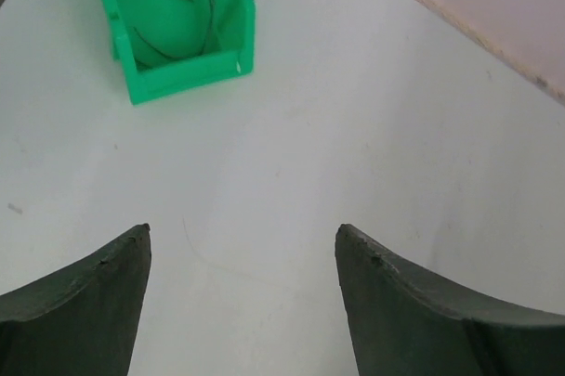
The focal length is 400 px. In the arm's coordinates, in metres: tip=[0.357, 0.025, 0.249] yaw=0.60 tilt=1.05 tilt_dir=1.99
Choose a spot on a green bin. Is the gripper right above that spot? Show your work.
Green bin: pixel (185, 66)
Going straight down, the gripper lands at: (168, 241)
Gap right in the image ~ 0.005 m
Gap up in the image ~ 0.152 m
Image right, in the arm's axes = (cos(yaw), sin(yaw)) = (cos(0.60), sin(0.60)) = (0.825, 0.565)
Image up, in the arm's axes = (-sin(yaw), cos(yaw)) = (-0.565, 0.825)
Move = gap right * image right + gap up * image up = 0.005 * (0.825, 0.565) + 0.152 * (-0.565, 0.825) = (-0.082, 0.128) m
Goal = tip + move = (0.357, 0.025) + (-0.082, 0.128) = (0.275, 0.153) m
Distance to move = sqrt((-0.082)**2 + 0.128**2) = 0.152 m
Lined up (within 0.02 m)? 0.152 >= 0.02, so no
